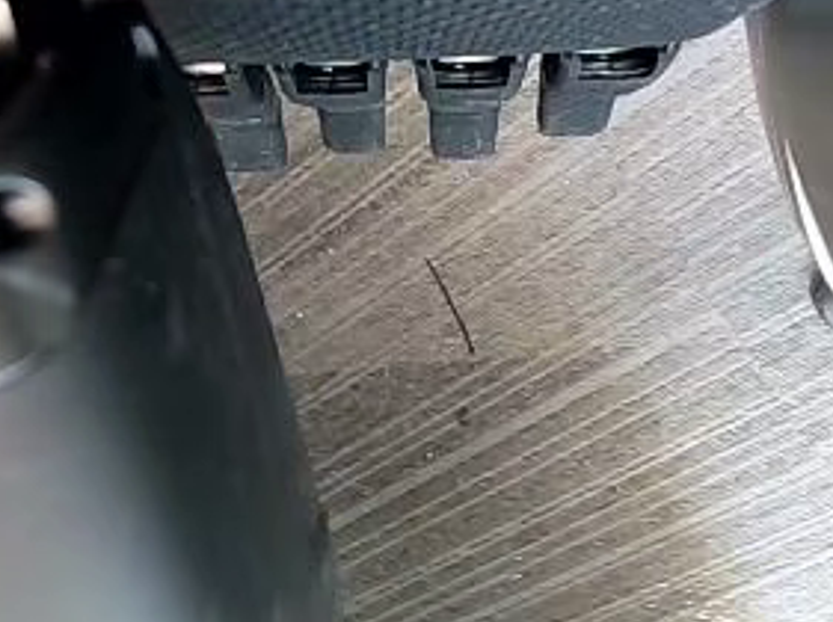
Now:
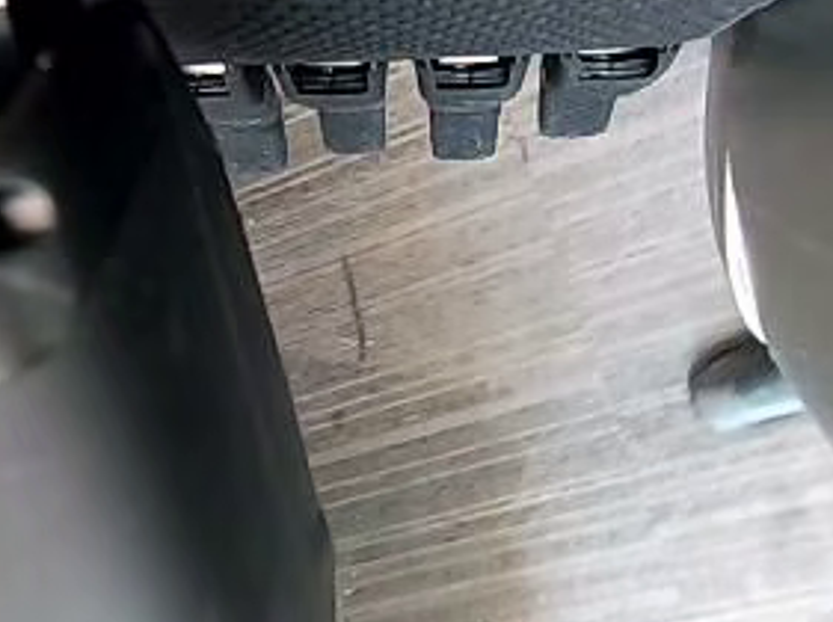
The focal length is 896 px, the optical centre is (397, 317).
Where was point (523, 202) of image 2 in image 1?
[592, 162]
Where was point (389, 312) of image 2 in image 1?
[486, 302]
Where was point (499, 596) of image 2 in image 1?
[669, 550]
